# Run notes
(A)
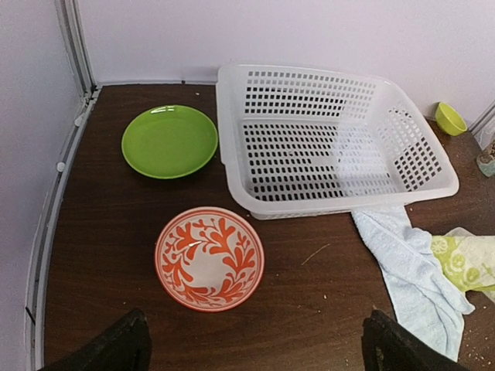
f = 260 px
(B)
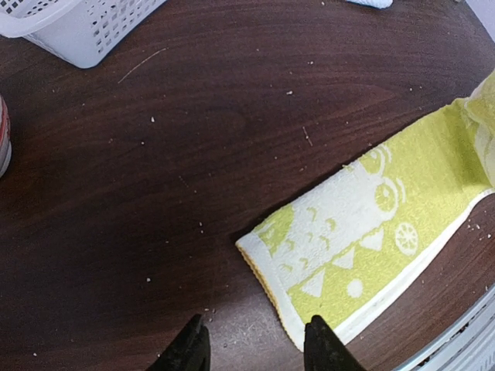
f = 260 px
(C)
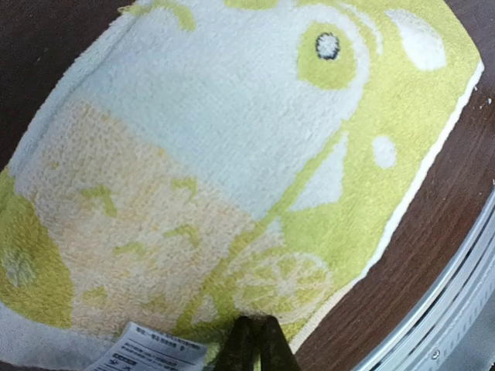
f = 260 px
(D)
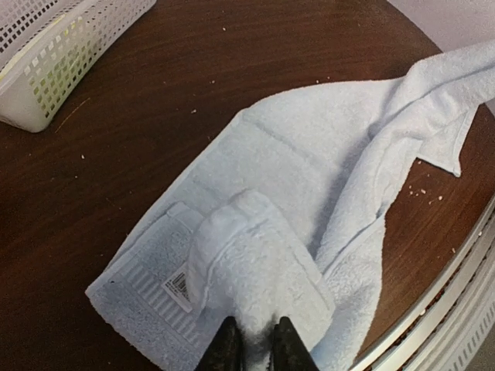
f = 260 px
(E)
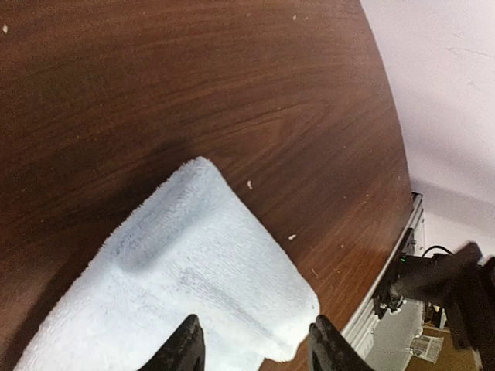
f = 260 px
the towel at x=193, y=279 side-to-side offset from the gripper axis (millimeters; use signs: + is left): +37
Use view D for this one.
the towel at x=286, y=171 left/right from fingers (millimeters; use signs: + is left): -28
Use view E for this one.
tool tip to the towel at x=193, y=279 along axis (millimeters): 47
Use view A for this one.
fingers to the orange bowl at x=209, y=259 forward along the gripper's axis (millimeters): 180
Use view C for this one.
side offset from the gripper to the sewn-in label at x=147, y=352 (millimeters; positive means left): +39
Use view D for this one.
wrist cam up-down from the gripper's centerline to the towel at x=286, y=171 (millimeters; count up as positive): +6
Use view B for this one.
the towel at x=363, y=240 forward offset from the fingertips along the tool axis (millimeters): 107
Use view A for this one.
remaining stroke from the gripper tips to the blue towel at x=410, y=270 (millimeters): 195
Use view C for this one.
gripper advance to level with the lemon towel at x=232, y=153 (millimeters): 9
